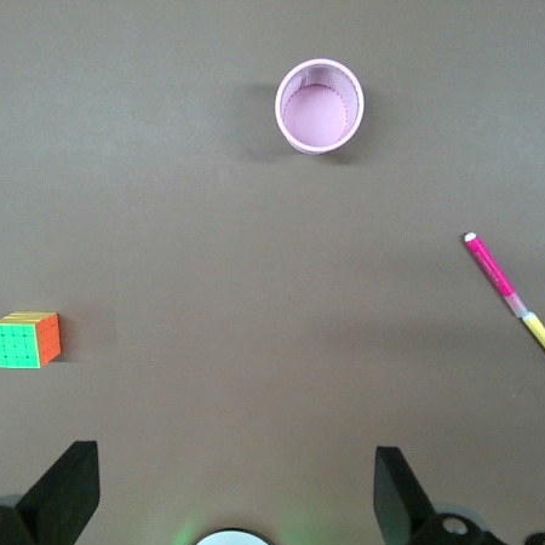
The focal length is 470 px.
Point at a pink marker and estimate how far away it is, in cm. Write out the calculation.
Pixel: (474, 242)
Endpoints: (467, 233), (524, 315)
Span in the image = √((524 - 467)² + (315 - 233)²) = 100 px
Real span ≈ 13.4 cm
Distance from the camera = focal length × real span / span in the image = 470 × 13.4 / 100 = 63.0 cm
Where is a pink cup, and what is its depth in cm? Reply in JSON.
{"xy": [320, 102], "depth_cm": 55.8}
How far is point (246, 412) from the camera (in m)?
0.662
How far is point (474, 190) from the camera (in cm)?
58.1
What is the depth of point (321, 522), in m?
0.698
